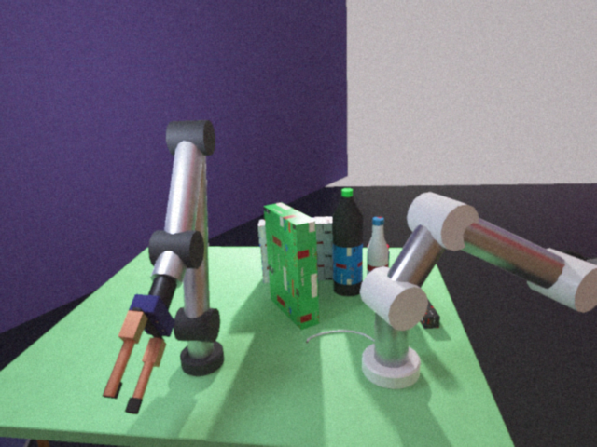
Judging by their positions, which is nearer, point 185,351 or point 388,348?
point 388,348

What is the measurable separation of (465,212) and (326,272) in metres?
0.595

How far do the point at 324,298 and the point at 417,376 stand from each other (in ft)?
1.316

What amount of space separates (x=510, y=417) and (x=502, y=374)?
0.936 ft

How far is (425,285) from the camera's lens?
126.1cm

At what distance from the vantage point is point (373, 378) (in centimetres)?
86.4

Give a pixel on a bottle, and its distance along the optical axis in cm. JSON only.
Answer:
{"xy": [347, 247], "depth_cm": 116.6}

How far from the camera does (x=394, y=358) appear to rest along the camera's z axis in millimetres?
857

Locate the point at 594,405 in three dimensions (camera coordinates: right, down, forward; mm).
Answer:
(1320, 813, 1858)

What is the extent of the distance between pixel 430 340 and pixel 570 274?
0.348 m

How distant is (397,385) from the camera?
84.7cm

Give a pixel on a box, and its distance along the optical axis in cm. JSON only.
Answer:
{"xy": [292, 264], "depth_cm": 103.2}

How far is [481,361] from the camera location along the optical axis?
2169mm

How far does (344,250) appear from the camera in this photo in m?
1.170

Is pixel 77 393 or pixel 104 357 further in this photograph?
pixel 104 357

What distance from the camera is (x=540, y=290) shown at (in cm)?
83.9

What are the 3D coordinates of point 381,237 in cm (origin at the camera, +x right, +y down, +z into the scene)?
(23.3, 4.0, 116.4)

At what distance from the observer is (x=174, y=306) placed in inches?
47.59

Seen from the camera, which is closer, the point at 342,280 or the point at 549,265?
the point at 549,265
